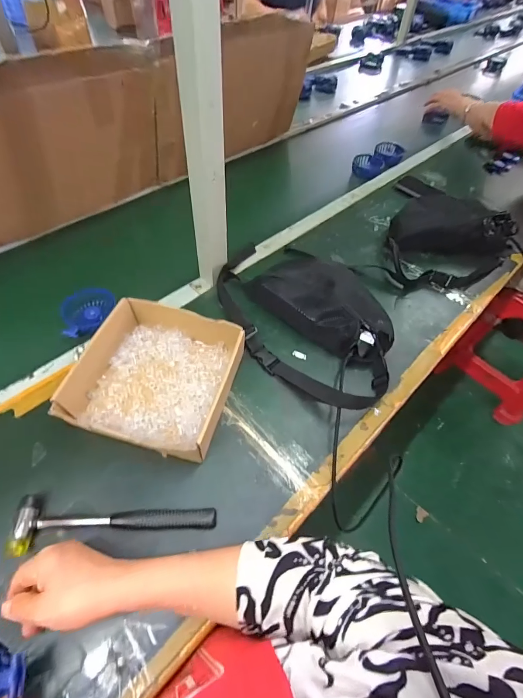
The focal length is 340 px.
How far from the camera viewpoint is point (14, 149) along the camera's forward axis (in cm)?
58.0

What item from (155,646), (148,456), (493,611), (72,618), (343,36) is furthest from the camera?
(343,36)

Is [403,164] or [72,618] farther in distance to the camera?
[403,164]

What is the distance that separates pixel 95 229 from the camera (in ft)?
2.593

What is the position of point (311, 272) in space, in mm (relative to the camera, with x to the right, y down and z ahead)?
(86, -133, 596)

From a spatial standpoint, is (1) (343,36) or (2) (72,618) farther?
(1) (343,36)

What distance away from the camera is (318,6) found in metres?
1.532

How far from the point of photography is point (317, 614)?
30.9cm

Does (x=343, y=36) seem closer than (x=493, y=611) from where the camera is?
No

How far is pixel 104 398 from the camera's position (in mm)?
515

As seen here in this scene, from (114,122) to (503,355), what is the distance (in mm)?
1497

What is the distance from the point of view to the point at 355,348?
1.913 feet

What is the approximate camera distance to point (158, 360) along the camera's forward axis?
558mm

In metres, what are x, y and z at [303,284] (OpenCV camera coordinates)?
(0.072, -0.112, 0.592)

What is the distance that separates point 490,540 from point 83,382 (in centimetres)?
125.3

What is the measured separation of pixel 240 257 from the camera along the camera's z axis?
70.8cm

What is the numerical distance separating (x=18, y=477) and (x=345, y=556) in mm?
418

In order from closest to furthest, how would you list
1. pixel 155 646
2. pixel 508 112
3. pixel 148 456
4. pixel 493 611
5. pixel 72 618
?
pixel 72 618 → pixel 155 646 → pixel 148 456 → pixel 508 112 → pixel 493 611

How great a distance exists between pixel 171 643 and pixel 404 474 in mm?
1009

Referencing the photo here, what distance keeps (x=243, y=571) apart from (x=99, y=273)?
71.2 centimetres

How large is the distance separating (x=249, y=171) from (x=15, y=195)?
69.5 centimetres

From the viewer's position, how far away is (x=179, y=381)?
539mm

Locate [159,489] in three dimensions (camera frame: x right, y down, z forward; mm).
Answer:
(-138, 190, 465)
